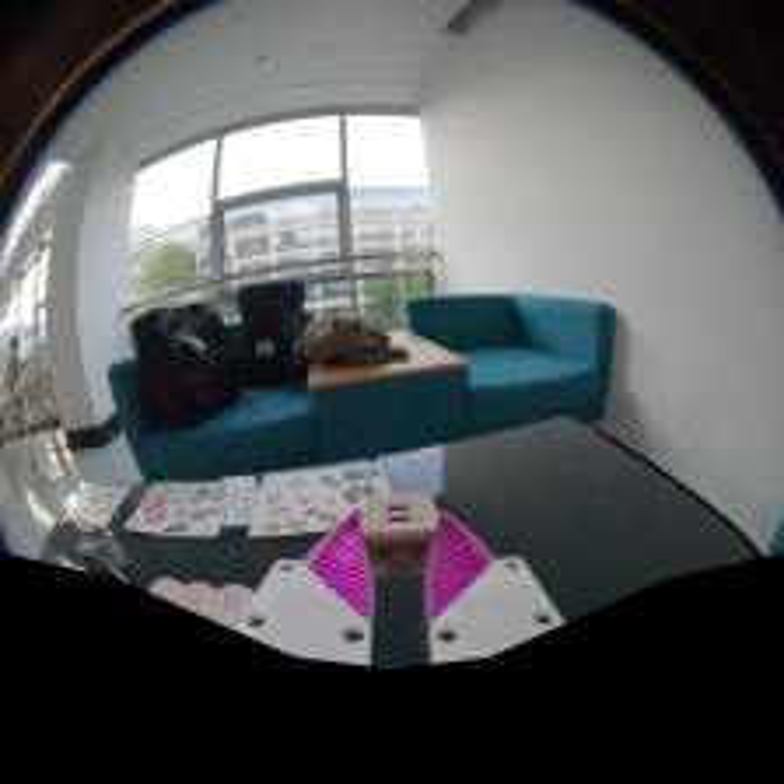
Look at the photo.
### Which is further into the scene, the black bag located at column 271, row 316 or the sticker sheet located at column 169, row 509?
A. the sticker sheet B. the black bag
B

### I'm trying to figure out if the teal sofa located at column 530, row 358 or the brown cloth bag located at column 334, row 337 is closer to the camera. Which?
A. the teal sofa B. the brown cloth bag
B

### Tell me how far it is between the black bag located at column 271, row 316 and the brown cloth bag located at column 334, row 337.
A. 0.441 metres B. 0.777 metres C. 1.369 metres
A

